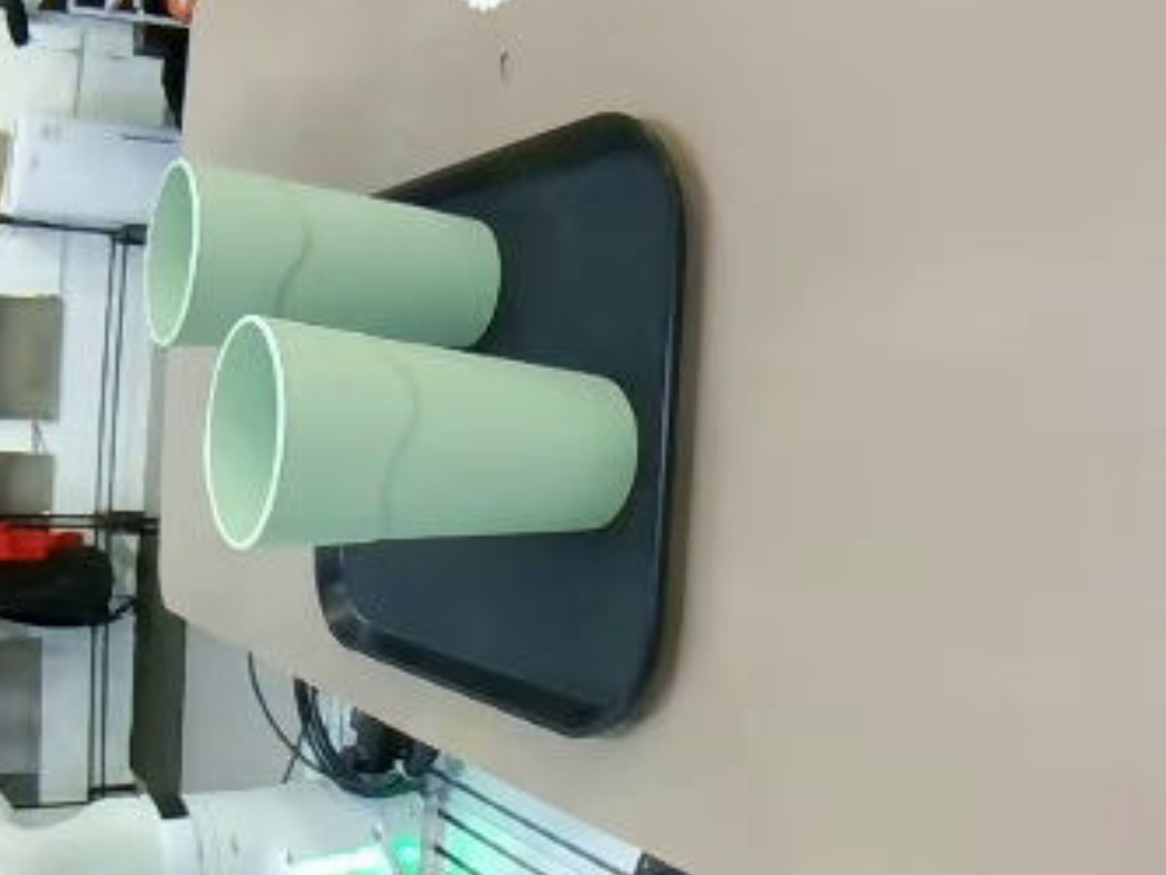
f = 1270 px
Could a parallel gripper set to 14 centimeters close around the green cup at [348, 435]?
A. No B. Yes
B.
